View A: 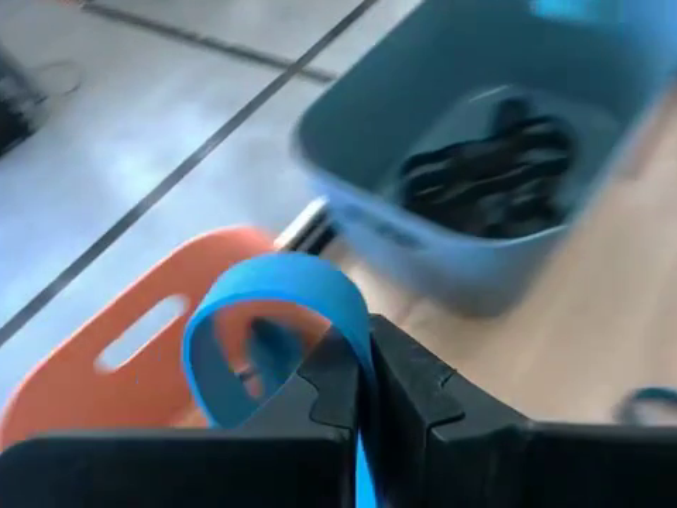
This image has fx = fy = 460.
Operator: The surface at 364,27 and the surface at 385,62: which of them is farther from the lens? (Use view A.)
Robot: surface at 364,27
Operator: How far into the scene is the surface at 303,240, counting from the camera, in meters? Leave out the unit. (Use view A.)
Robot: 0.40
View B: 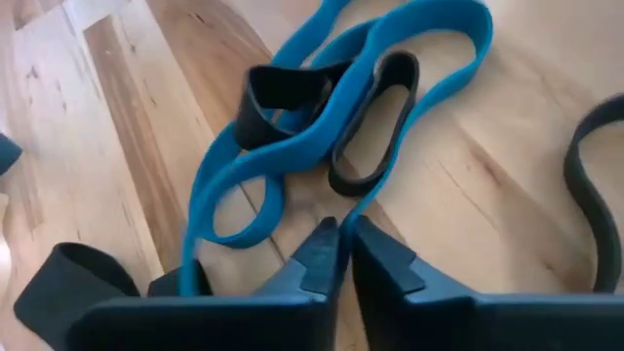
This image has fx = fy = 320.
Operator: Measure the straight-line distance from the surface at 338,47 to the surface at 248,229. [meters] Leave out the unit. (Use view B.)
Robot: 0.09
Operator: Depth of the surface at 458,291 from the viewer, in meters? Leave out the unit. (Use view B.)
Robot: 0.06
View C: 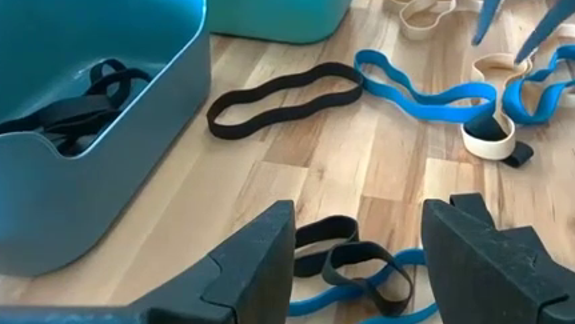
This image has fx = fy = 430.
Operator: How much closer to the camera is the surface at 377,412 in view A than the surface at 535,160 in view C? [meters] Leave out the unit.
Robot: 0.23
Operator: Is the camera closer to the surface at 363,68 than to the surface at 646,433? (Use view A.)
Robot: No
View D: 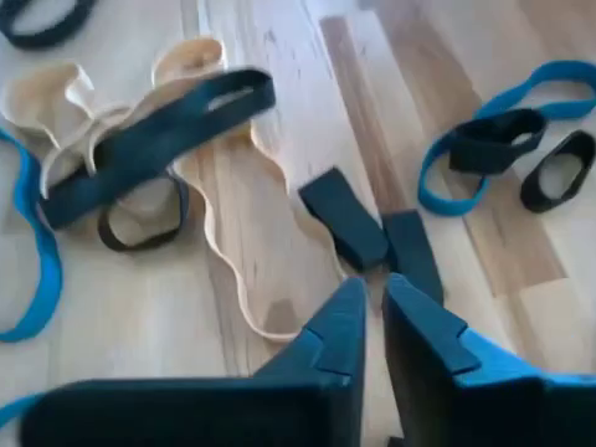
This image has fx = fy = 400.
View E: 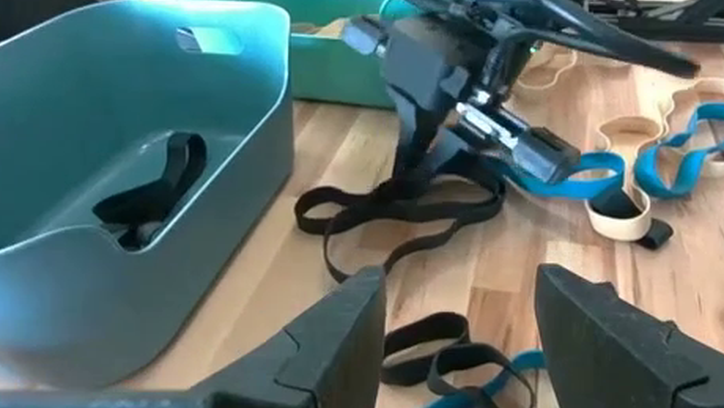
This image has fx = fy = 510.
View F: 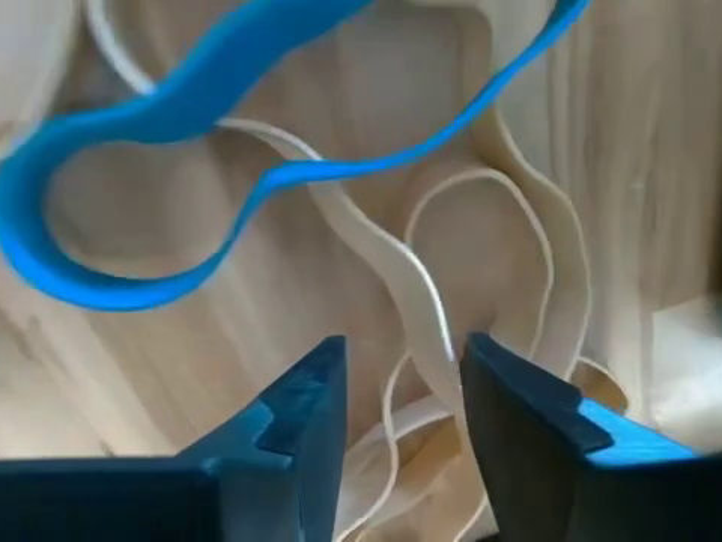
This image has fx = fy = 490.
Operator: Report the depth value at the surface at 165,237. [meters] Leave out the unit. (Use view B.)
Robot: 0.13
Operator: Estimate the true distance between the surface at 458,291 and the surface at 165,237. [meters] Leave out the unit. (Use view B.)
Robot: 0.12
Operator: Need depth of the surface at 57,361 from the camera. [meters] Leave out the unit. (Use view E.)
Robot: 0.26
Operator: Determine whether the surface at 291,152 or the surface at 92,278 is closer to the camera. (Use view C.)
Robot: surface at 92,278
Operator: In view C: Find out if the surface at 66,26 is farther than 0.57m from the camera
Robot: No
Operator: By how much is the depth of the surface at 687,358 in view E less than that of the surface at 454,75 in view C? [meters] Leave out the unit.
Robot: 0.35
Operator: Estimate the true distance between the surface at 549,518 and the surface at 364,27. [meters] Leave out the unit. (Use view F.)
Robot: 0.10
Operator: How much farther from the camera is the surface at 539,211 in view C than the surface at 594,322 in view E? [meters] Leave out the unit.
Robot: 0.21
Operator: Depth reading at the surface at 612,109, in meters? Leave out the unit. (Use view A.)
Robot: 0.40
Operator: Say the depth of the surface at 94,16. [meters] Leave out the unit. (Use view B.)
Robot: 0.20
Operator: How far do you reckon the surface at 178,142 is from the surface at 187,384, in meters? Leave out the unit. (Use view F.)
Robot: 0.07
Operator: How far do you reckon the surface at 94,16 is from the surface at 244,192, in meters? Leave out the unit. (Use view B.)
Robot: 0.17
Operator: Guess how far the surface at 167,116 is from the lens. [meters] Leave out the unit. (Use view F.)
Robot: 0.10
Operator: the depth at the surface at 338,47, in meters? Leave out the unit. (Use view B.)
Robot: 0.14
